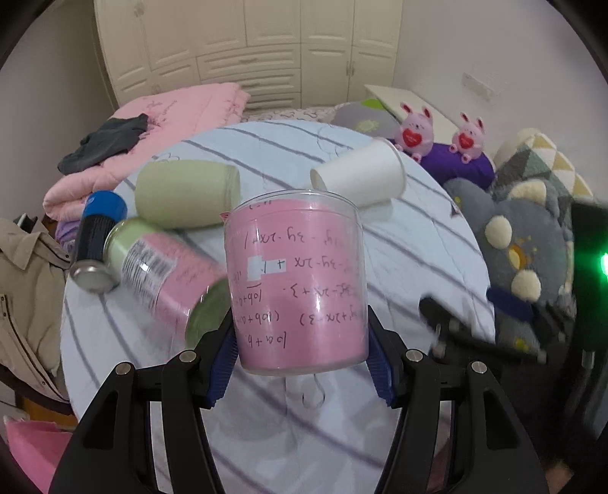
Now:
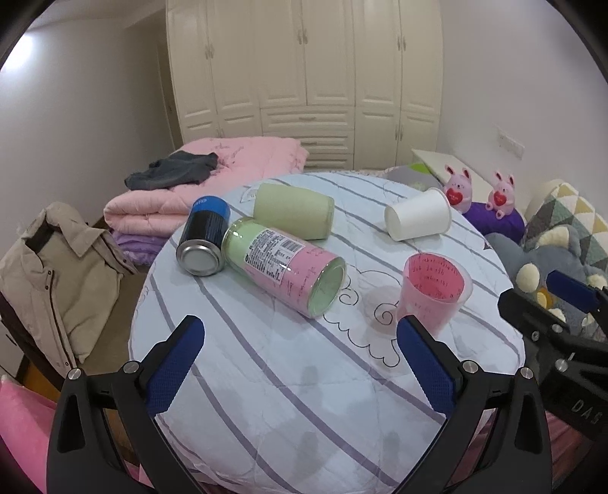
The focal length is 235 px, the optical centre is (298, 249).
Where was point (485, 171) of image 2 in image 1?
[449, 111]
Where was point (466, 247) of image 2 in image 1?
[426, 215]
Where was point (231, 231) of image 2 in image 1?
[111, 242]
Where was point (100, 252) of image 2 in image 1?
[43, 255]
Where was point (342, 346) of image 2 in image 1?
[250, 382]
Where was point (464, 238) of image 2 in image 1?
[424, 202]
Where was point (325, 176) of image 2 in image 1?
[247, 128]
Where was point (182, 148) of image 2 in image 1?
[115, 114]
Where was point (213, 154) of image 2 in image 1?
[143, 115]
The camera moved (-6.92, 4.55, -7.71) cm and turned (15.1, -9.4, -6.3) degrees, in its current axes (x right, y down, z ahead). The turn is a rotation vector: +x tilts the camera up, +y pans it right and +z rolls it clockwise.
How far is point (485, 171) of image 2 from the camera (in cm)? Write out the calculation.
In image 1: (449, 111)
Lens distortion: too large to triangulate
Depth ≈ 113.1 cm
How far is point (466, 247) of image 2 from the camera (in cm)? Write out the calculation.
In image 1: (426, 215)
Lens distortion: too large to triangulate
Depth ≈ 30.4 cm
